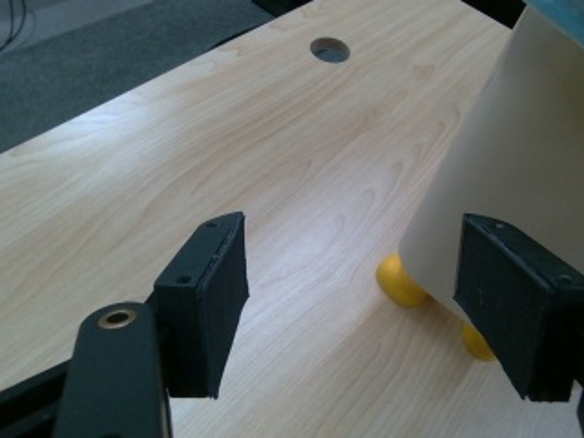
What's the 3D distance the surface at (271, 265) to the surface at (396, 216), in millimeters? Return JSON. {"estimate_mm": 125}
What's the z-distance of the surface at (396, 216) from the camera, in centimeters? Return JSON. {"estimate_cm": 35.9}
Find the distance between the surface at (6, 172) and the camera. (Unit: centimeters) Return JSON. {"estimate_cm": 34.9}
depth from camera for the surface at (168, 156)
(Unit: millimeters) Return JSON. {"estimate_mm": 372}
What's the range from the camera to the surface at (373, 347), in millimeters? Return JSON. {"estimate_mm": 294}
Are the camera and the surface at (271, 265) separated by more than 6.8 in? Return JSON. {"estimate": true}
